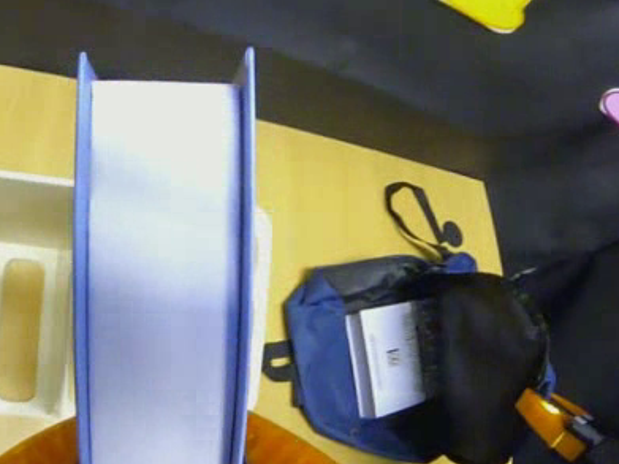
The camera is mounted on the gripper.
Q1. So how far away from us is the spot at (364, 8) in this picture?
A1. 52.9 centimetres

Q2. So how far away from us is the spot at (268, 122) in this picture?
A2. 75.8 centimetres

Q3. So how far away from us is the spot at (46, 73) in this picture?
A3. 59.3 centimetres

Q4. So how far away from us is the spot at (360, 8) in this picture?
A4. 53.0 centimetres

Q5. So how far away from us is the spot at (209, 304) in this picture?
A5. 10.9 centimetres

Q6. So how far away from us is the spot at (366, 212) in this picture?
A6. 79.7 centimetres

Q7. What is the depth value of the spot at (328, 346)?
A7. 64.2 centimetres

